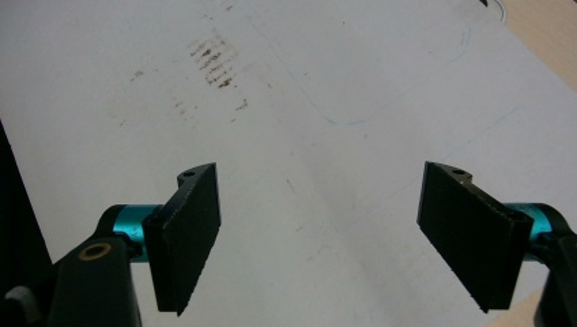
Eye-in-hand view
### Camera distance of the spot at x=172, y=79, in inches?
12.7

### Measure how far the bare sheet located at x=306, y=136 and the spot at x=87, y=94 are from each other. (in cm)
25.3

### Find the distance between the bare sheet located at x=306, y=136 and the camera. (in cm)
28.8

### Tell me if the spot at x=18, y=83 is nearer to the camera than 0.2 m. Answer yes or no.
no

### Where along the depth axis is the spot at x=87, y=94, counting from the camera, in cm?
33.1

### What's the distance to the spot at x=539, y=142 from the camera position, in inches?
10.3

